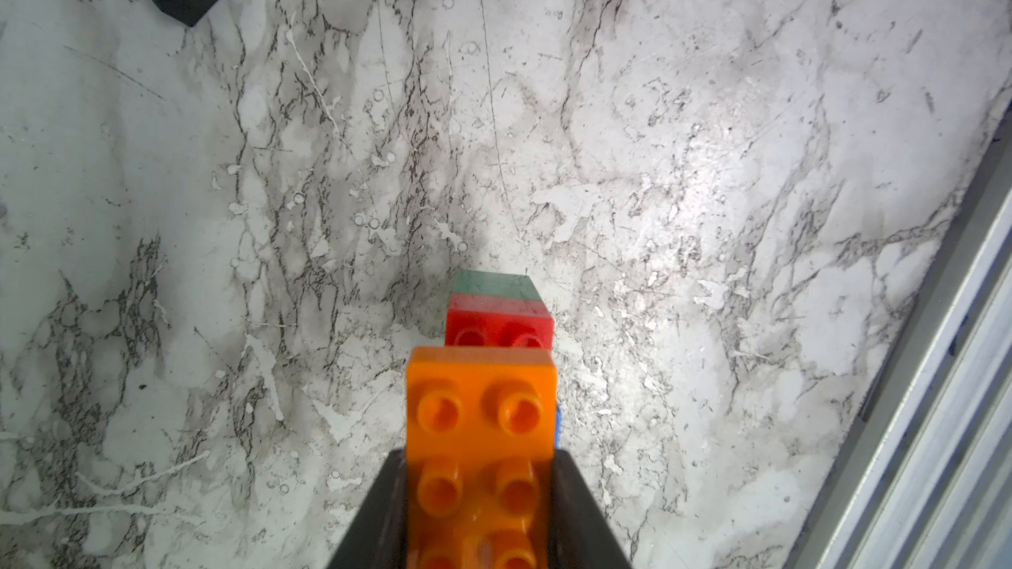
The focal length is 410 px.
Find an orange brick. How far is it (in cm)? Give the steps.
Pixel: (480, 422)
Endpoints: (409, 471), (550, 473)
Apparent span = sqrt((550 - 409)^2 + (473 - 471)^2) = 141 px
Physical span ≈ 2.7 cm
Depth = focal length * physical span / apparent span = 410 * 2.7 / 141 = 7.9 cm
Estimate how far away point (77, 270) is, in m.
0.204
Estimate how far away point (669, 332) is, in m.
0.212
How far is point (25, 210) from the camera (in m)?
0.200
